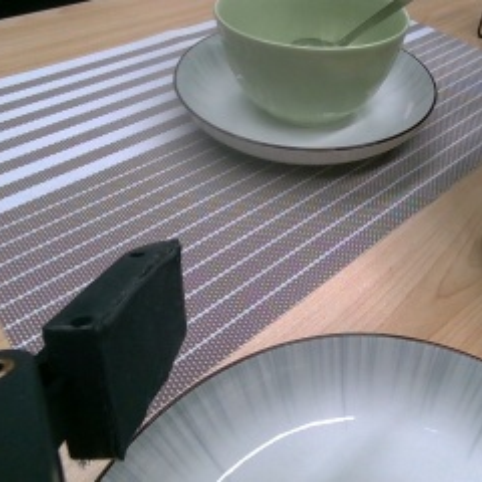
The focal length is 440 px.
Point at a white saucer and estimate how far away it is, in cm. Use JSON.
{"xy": [211, 77], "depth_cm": 36.9}
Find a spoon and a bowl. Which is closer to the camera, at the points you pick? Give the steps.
Spoon: pixel (352, 35), depth ~ 37.0 cm
Bowl: pixel (308, 83), depth ~ 31.1 cm
Depths: 31.1 < 37.0
Closer: bowl
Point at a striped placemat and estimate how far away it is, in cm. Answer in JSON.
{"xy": [65, 165], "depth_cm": 28.3}
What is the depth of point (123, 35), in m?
0.479
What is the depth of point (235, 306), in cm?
24.5
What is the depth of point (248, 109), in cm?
36.1
